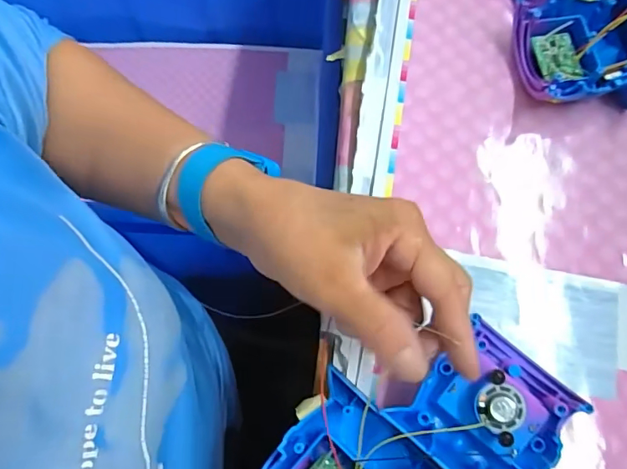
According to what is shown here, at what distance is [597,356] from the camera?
28.9 centimetres

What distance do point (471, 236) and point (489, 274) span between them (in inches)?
1.11

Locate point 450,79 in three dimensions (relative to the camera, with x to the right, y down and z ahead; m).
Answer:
(0.108, -0.121, 0.359)

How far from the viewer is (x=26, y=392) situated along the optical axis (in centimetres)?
19.0

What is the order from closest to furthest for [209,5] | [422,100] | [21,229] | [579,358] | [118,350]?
[21,229]
[118,350]
[579,358]
[422,100]
[209,5]

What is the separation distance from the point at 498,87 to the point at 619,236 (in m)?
0.14

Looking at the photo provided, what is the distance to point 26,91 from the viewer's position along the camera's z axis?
0.840ft

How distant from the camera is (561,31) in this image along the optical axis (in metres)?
0.34

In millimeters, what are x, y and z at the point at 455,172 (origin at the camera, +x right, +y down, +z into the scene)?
(103, -45, 333)

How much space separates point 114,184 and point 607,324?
33.0 cm

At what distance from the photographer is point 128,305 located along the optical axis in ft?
0.79

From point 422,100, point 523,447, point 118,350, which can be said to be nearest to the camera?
point 118,350

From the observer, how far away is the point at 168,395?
0.26 m

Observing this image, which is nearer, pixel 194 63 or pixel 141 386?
pixel 141 386

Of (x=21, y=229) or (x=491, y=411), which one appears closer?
(x=21, y=229)

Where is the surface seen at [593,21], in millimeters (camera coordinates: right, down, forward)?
(212, -162, 341)

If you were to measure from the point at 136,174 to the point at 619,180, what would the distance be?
13.14 inches

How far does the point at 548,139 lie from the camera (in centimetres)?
33.9

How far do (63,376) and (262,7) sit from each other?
2.409 feet

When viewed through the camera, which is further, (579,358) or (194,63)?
(194,63)

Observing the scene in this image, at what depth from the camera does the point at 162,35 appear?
0.87 meters

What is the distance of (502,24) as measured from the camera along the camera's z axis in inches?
14.84

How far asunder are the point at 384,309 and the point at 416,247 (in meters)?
0.04
